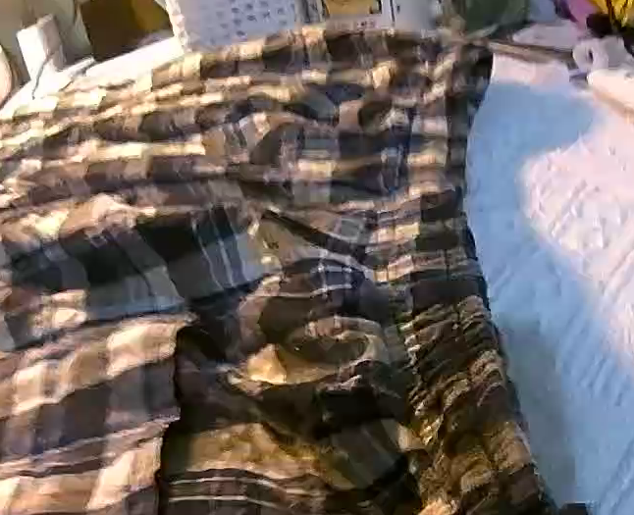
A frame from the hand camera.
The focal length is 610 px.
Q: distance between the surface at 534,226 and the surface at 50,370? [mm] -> about 181 millimeters
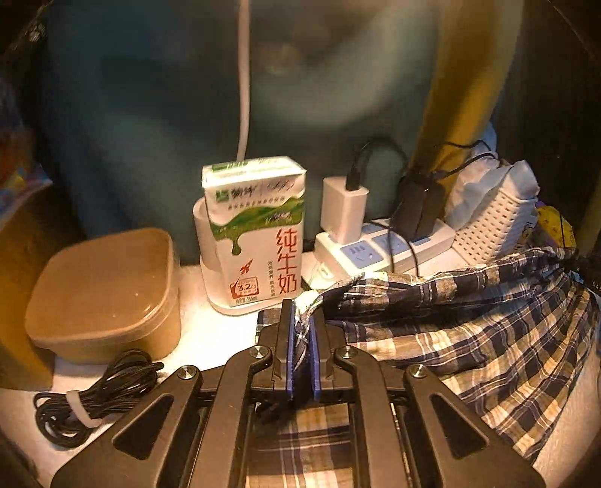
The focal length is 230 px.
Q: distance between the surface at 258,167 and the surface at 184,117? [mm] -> about 75 millimeters
